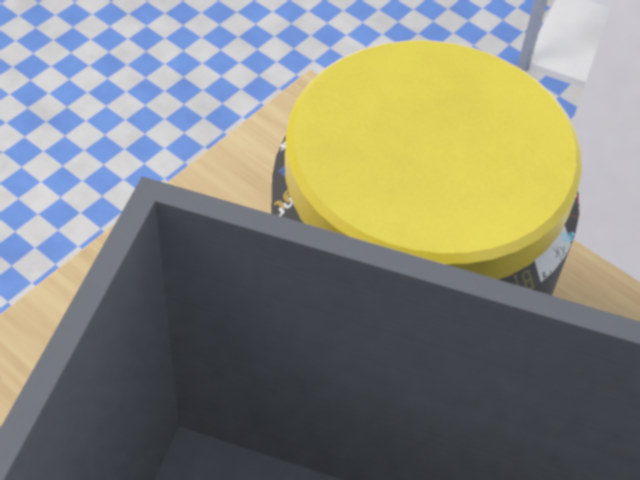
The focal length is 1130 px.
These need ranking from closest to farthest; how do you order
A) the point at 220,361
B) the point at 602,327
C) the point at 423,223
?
the point at 602,327
the point at 423,223
the point at 220,361

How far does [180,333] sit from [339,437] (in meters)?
0.059

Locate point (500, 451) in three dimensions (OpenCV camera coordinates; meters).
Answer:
(0.050, 0.059, 0.314)

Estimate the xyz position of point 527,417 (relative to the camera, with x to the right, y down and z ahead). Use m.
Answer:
(0.054, 0.046, 0.296)

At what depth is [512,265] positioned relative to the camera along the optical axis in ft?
0.974

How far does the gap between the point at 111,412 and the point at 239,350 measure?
4.3 cm

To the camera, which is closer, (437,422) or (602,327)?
(602,327)

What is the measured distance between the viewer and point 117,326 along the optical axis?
27.4 cm

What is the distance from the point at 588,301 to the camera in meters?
0.410

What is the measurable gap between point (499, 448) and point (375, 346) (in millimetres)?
50

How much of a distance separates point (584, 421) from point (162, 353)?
118 millimetres

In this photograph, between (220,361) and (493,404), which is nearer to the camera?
(493,404)

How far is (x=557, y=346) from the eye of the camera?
0.268 meters

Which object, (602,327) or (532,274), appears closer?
(602,327)

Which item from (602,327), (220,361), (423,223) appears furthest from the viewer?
(220,361)

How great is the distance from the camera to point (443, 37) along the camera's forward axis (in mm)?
1800

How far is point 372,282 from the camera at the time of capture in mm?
272

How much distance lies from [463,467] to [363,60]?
122 millimetres

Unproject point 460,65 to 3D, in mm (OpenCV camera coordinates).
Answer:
(41, -51, 329)

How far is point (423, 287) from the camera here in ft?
0.875

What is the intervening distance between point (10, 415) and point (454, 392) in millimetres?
117

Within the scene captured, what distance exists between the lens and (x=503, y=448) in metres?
0.312

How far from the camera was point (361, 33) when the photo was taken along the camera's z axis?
1796 mm
